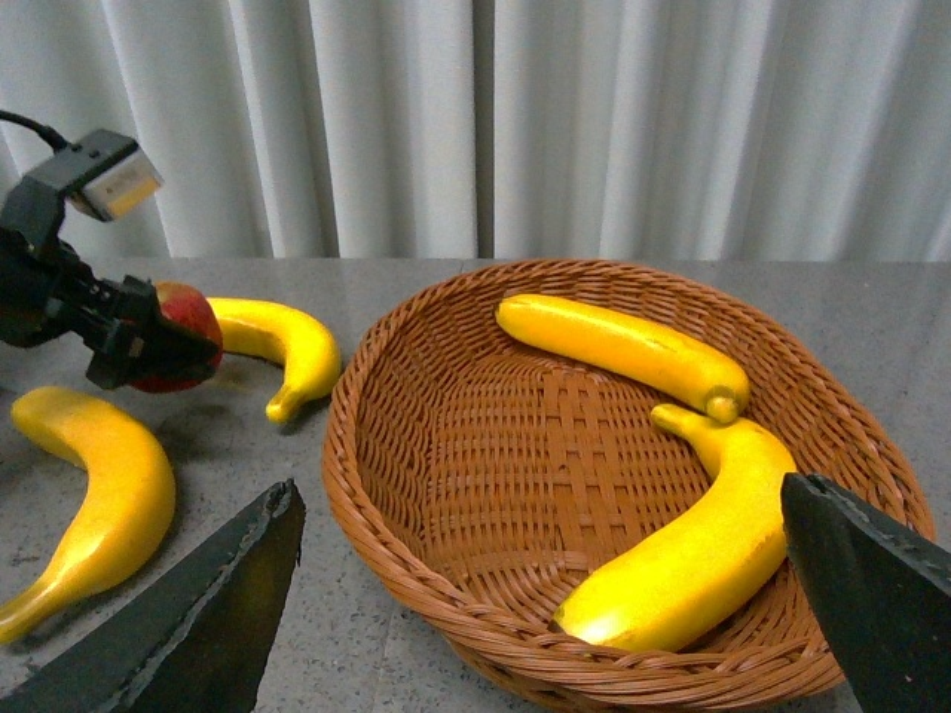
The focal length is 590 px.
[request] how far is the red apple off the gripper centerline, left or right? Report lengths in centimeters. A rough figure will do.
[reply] left 19
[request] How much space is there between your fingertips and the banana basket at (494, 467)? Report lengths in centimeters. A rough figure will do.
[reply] 23
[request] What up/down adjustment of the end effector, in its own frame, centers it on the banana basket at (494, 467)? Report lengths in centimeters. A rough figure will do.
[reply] down 15
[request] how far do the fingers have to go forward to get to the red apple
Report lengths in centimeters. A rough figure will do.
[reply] 26
